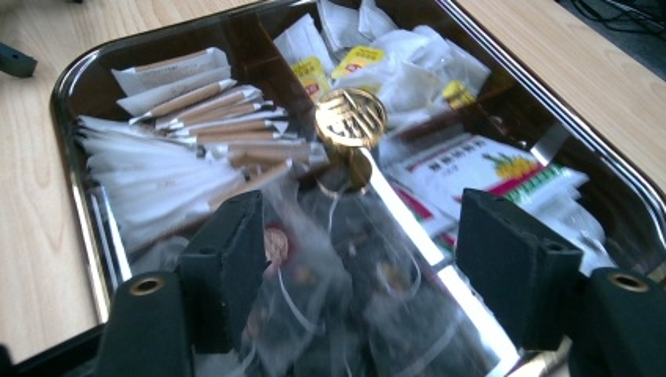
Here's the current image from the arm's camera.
Is the gap between the camera and point (148,231) smaller than 10 centimetres?
a) Yes
b) No
=> b
How far off is point (607,184) from whoever took this picture?
a) 18.8 centimetres
b) 50.3 centimetres
c) 30.7 centimetres
d) 82.4 centimetres
=> a
What depth would a depth sensor at the camera report for point (570,167)?
a) 9.9 centimetres
b) 20.2 centimetres
=> b
What depth does the camera see point (109,112) at?
a) 11.9 centimetres
b) 20.6 centimetres
=> b
closest to cam between point (324,164) and point (594,79)?
a) point (594,79)
b) point (324,164)
=> b
What's the range from the camera to point (200,151)?
a) 10.5 centimetres
b) 6.2 centimetres
c) 17.7 centimetres
=> c
